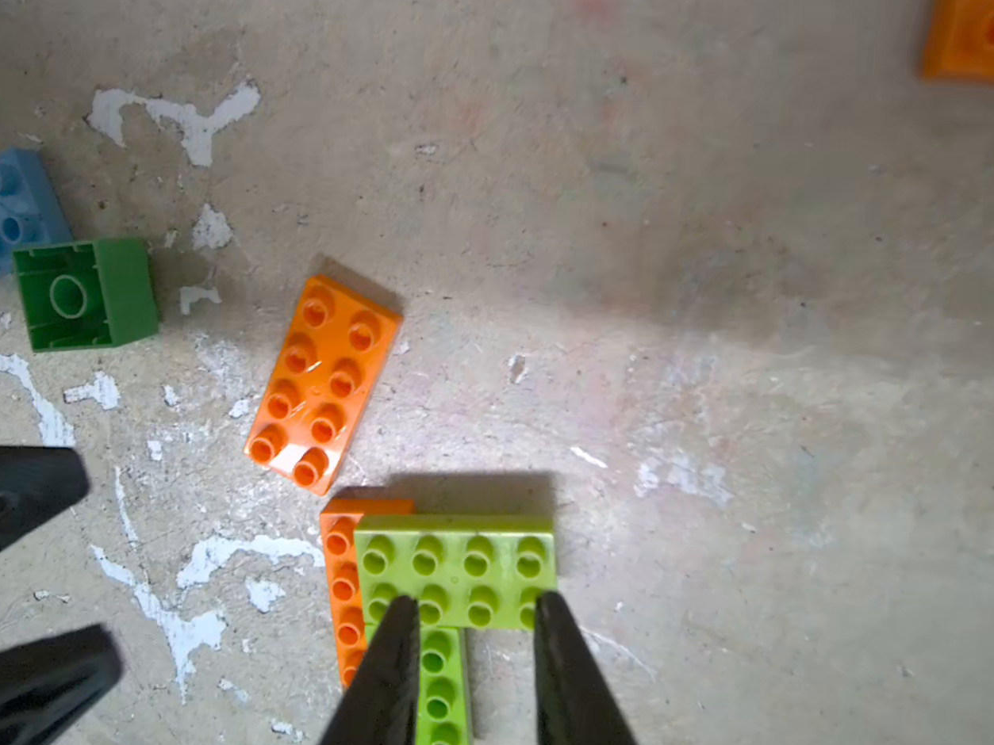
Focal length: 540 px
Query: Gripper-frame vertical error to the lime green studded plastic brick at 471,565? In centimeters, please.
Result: Down 5 cm
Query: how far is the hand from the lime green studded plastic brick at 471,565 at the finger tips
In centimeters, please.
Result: About 7 cm
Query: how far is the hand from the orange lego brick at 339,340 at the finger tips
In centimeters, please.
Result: About 10 cm
